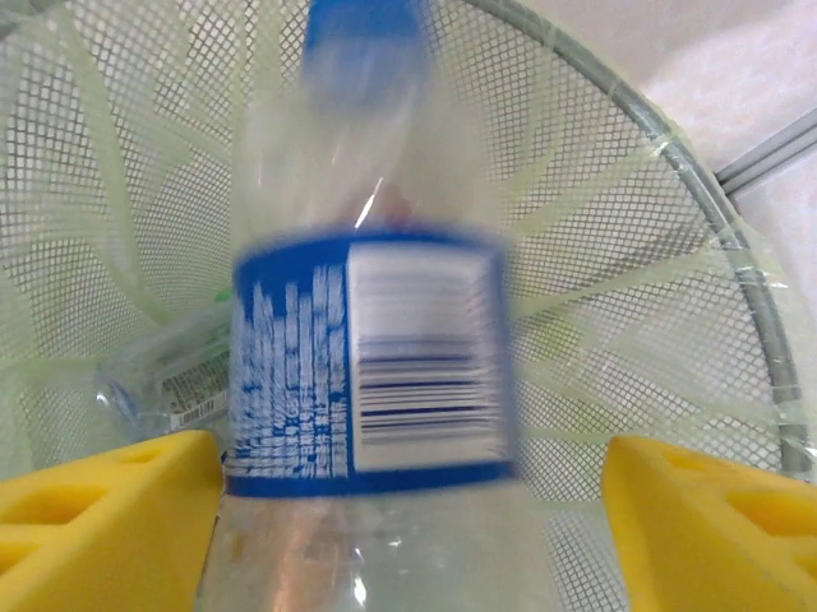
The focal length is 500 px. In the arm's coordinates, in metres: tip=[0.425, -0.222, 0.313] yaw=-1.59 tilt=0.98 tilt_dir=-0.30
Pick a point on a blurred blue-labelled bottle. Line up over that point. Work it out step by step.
Blurred blue-labelled bottle: pixel (370, 370)
Spot straight below the gripper: (411, 459)
Offset right in the image ≈ -0.010 m
Offset up in the image ≈ 0.015 m
Image right, in the arm's axes = (cos(yaw), sin(yaw)) = (cos(-1.59), sin(-1.59)) = (-0.019, -1.000)
Image up, in the arm's axes = (-sin(yaw), cos(yaw)) = (1.000, -0.019)
Move = offset right · image right + offset up · image up = -0.010 · (-0.019, -1.000) + 0.015 · (1.000, -0.019) = (0.015, 0.010) m
Goal = tip + move = (0.425, -0.222) + (0.015, 0.010) = (0.440, -0.212) m
Length of the move = √(0.015² + 0.010²) = 0.018 m
Lined up before the move (within 0.02 m)? 0.018 < 0.02, so yes
